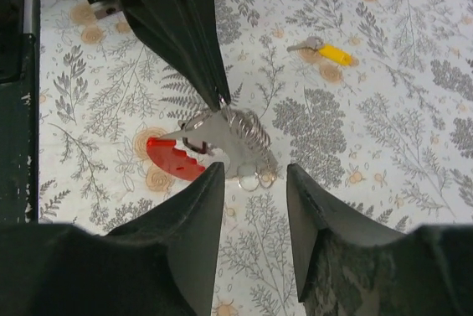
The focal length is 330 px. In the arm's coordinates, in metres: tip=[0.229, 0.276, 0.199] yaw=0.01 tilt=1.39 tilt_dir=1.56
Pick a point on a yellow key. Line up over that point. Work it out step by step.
Yellow key: pixel (332, 53)
Spot straight below the gripper: (235, 246)
Offset right in the image ~ 0.121 m
Offset up in the image ~ 0.247 m
Image right, in the arm's axes = (cos(yaw), sin(yaw)) = (cos(0.01), sin(0.01)) = (1.000, 0.010)
Image up, in the arm's axes = (-sin(yaw), cos(yaw)) = (-0.010, 1.000)
Move = offset right * image right + offset up * image up = 0.121 * (1.000, 0.010) + 0.247 * (-0.010, 1.000) = (0.119, 0.248) m
Target = tip + move = (0.229, 0.276) + (0.119, 0.248) = (0.348, 0.524) m
Distance to move = sqrt(0.119**2 + 0.248**2) = 0.275 m
Lined up already (within 0.02 m)? 0.275 >= 0.02, so no
